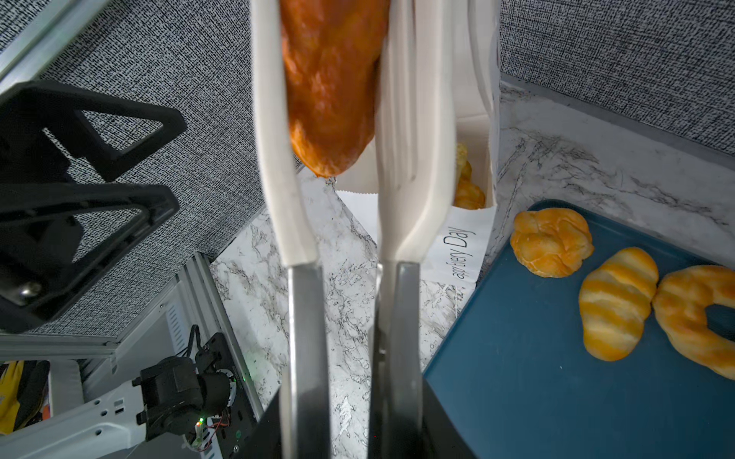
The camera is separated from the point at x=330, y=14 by 0.074 m.
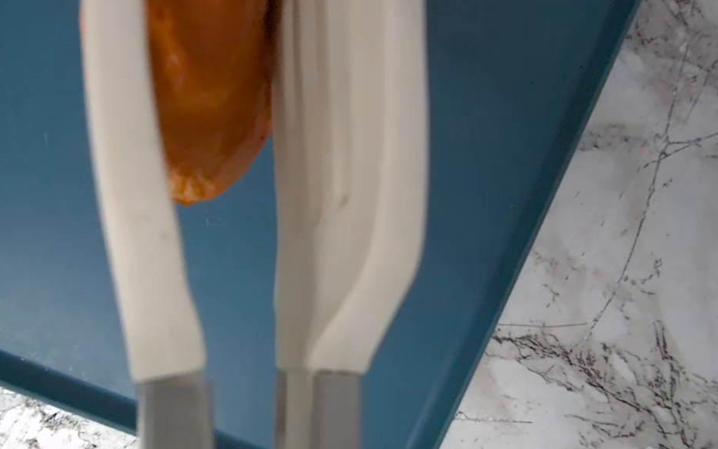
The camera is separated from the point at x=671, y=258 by 0.296 m.
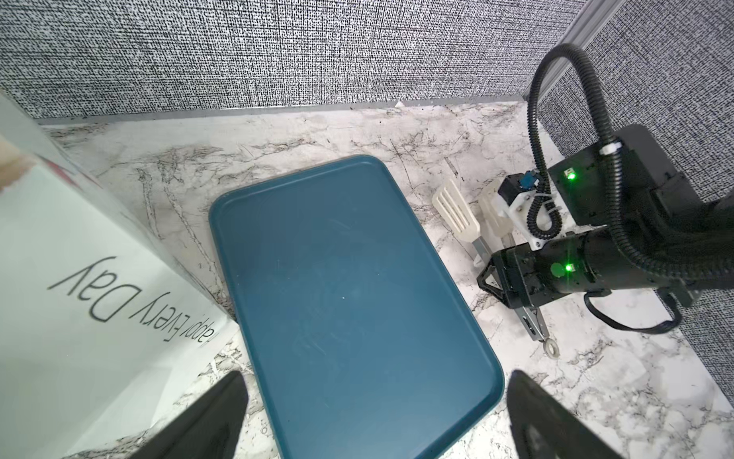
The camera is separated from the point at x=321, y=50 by 0.444 m.
